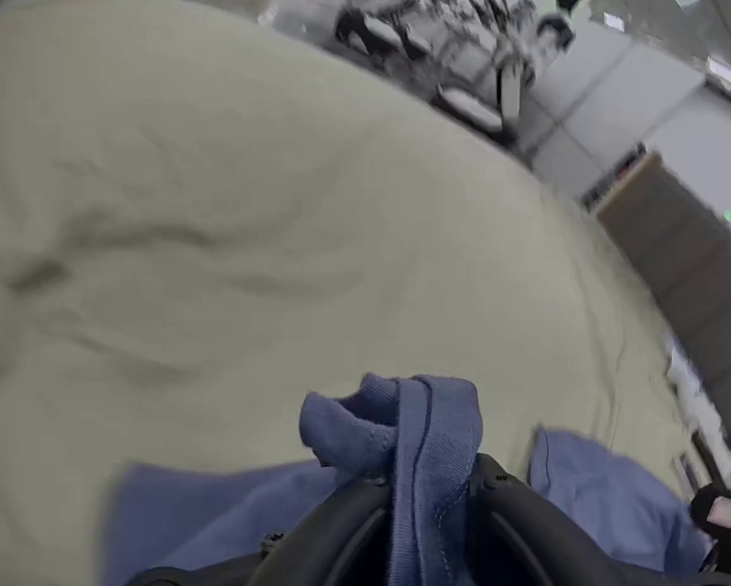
Question: Looking at this photo, is pixel column 418, row 330 or pixel column 204, row 400 farther from where the picture was taken?
Answer: I'd go with pixel column 418, row 330.

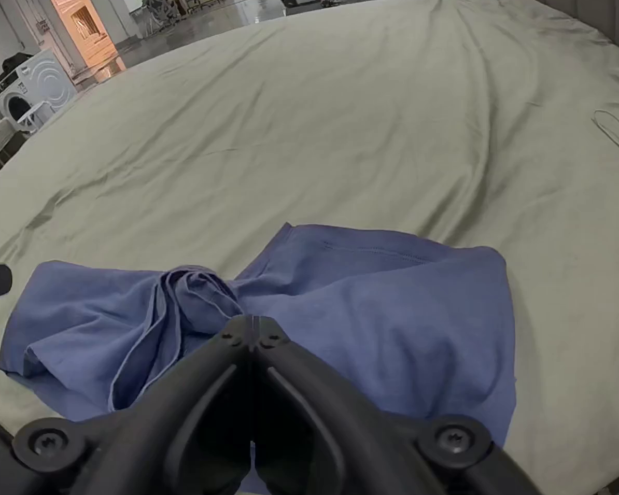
Question: Looking at this photo, is pixel column 416, row 229 or pixel column 91, row 227 farther from where the picture was taken?
Answer: I'd go with pixel column 91, row 227.

